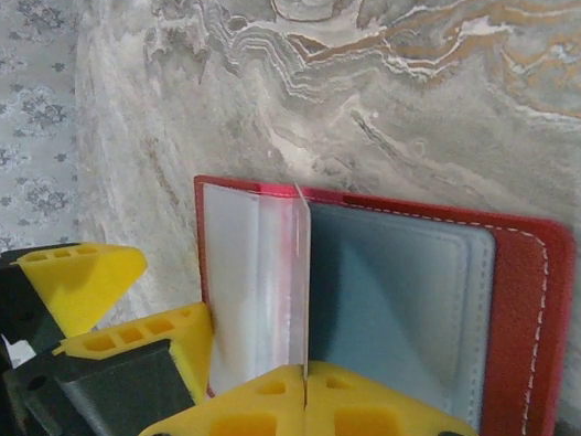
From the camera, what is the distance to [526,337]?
74mm

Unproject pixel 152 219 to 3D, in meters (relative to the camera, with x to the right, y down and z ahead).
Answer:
(-0.089, 0.001, 0.280)

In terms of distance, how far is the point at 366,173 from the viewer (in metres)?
0.114

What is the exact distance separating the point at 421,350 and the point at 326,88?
77 millimetres

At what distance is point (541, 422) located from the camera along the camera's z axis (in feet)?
0.239

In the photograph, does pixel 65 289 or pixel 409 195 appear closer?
pixel 409 195

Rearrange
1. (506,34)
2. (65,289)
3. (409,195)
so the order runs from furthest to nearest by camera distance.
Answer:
(65,289) → (409,195) → (506,34)

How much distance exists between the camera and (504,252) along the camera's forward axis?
77mm

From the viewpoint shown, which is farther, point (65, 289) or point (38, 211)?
point (38, 211)

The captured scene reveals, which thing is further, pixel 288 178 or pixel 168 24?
pixel 168 24

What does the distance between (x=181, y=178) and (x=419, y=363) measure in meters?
0.173

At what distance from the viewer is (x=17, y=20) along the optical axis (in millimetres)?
520

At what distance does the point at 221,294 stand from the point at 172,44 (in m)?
0.141

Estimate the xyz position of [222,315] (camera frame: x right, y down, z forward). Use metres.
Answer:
(-0.028, 0.040, 0.178)

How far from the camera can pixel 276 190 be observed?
0.461 ft

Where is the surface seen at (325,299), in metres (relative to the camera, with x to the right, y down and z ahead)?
(0.010, 0.022, 0.118)

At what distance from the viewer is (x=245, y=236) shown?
0.152 m

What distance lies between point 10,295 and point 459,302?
0.716 feet

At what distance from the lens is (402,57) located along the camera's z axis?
102 millimetres

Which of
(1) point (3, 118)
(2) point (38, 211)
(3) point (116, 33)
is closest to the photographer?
(3) point (116, 33)

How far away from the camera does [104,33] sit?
371mm

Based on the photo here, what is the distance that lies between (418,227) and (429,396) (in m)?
0.037
